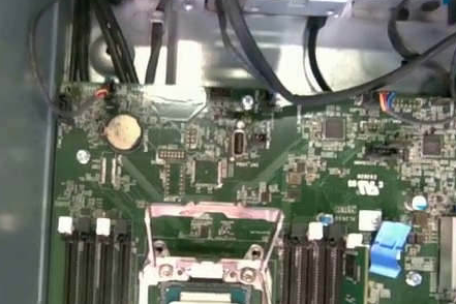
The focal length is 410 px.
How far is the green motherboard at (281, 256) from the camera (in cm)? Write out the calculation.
Actual size ≈ 22.5 cm
Opposite edges: (50, 256), (439, 256)
Size in pixels = 439 − 50 = 389 px
Distance = focal length × actual size / size in pixels = 410 × 22.5 / 389 = 23.7 cm
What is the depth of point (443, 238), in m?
0.23
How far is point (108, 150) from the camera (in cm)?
23.9
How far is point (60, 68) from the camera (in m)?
0.24
